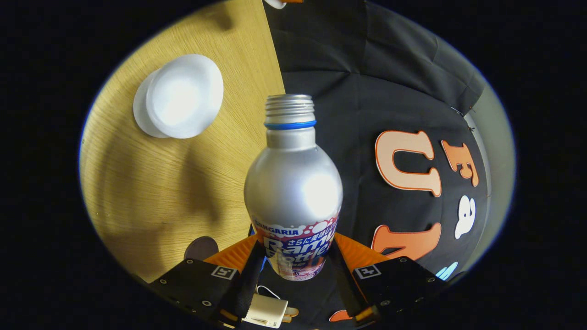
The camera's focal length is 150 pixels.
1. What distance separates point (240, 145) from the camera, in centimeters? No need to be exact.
Close to 32 cm.
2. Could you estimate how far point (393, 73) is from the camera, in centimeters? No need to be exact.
Roughly 41 cm.
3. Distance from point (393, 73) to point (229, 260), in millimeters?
Estimated: 823 mm.
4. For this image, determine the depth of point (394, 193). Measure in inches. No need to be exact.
Around 14 in.
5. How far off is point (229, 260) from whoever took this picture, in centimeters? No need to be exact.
The camera is 8 cm from point (229, 260).
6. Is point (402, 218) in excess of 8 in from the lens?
yep
